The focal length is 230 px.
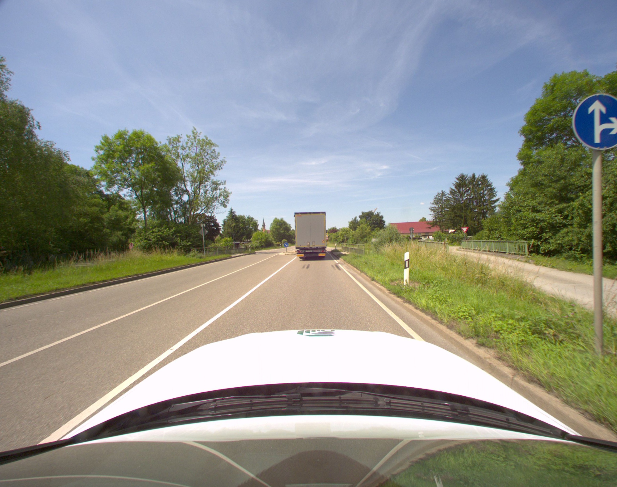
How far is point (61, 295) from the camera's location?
7.45 metres

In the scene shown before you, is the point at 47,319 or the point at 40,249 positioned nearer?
the point at 47,319

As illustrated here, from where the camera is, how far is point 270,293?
697cm

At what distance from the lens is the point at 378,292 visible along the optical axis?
23.0 ft

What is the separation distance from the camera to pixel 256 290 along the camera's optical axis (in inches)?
292

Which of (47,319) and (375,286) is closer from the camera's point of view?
(47,319)

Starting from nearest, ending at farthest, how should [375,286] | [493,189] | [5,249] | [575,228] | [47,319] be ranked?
1. [47,319]
2. [375,286]
3. [575,228]
4. [5,249]
5. [493,189]

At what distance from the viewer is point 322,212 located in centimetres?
1852

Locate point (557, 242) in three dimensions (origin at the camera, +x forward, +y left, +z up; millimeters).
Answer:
(12194, -12945, 1)

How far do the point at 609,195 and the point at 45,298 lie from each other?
24.0 meters

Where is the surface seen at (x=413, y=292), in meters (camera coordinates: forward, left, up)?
(5.64, -2.46, -1.21)

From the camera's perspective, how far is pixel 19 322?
488 cm

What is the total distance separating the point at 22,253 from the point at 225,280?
777 inches

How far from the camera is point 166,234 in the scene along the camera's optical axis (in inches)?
863

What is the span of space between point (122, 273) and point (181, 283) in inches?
154

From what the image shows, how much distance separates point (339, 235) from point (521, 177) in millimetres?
48259

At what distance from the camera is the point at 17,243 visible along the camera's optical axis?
16953 millimetres

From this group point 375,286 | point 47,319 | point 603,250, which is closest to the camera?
point 47,319

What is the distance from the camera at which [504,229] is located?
1993 centimetres

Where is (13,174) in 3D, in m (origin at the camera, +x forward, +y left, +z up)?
(13.19, 17.11, 3.80)

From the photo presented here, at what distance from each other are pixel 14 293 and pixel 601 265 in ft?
77.6

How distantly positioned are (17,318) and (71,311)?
85 cm

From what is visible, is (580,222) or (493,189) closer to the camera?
(580,222)
